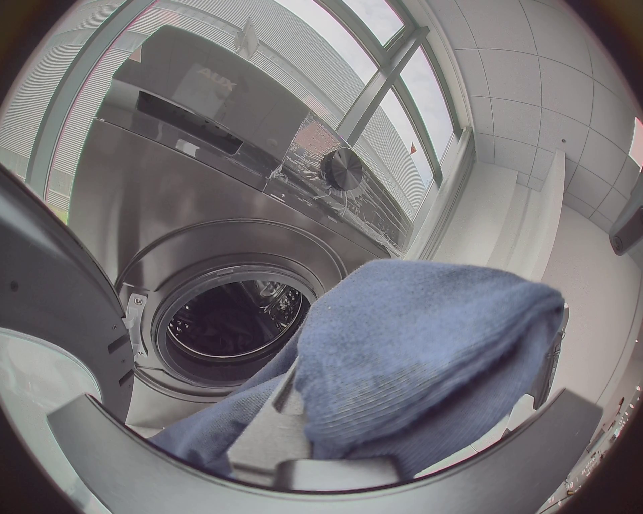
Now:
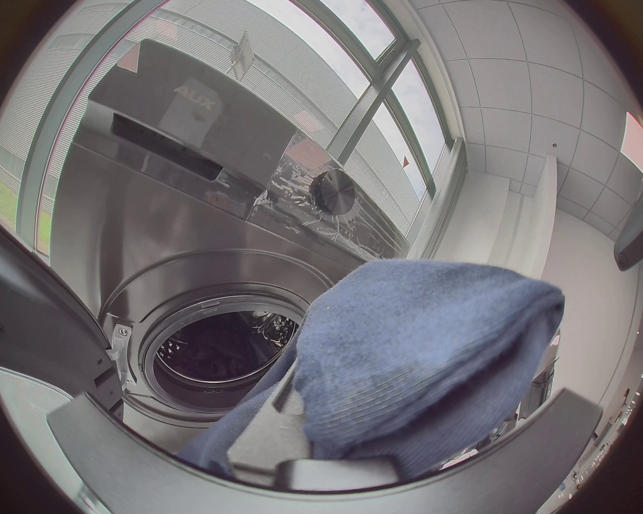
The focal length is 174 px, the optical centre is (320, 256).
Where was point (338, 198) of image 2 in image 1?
[346, 175]
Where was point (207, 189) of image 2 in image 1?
[226, 161]
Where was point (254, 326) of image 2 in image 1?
[261, 306]
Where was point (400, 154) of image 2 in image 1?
[407, 141]
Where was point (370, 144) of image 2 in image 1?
[378, 131]
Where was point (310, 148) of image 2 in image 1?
[321, 128]
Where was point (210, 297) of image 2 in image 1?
[225, 266]
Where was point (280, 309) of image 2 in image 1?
[290, 280]
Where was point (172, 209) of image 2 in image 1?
[194, 180]
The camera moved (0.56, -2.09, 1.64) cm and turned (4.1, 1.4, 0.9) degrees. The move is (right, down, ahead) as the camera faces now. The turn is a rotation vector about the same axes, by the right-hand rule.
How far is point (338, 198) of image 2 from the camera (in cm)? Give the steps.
Match in image 1: (346, 175)
Lens distortion: small
Corrected for the turn = (346, 175) rotated by (-4.1, -1.4, -0.9) degrees = (340, 190)
Shift in y = 190 - 198 = -8 px, too small to triangulate
Depth ~ 20.9 cm
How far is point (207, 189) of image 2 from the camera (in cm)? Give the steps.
Match in image 1: (226, 161)
Lens distortion: too large to triangulate
Depth ~ 13.7 cm
